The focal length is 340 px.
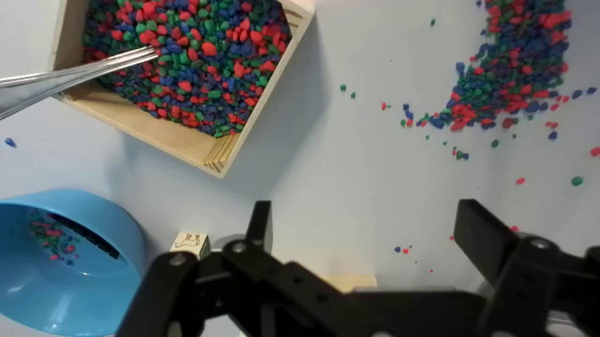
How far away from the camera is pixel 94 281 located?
39.7 cm

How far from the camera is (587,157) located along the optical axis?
0.303 metres

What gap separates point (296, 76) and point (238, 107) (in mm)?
54

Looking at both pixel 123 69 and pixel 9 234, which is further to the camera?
pixel 9 234

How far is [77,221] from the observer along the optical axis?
0.293 metres

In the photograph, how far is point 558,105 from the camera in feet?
0.918

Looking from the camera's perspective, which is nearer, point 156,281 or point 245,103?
point 156,281

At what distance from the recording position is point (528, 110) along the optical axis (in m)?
0.281

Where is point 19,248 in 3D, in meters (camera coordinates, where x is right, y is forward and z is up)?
(-0.302, 0.368, -0.084)

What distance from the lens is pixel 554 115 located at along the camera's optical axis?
28.4 centimetres

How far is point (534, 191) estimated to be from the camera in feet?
1.061

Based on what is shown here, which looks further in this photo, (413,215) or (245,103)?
(413,215)

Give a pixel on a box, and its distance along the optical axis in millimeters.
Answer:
(154,129), 257 millimeters

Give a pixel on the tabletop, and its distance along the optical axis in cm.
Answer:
[365,178], 32.5 cm

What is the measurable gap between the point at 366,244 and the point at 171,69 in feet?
0.833

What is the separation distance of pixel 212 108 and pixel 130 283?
9.81 inches

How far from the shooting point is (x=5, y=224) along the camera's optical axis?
347 mm

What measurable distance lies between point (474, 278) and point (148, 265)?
1.216 feet

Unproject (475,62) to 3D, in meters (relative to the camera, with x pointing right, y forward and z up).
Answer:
(0.134, 0.266, 0.083)
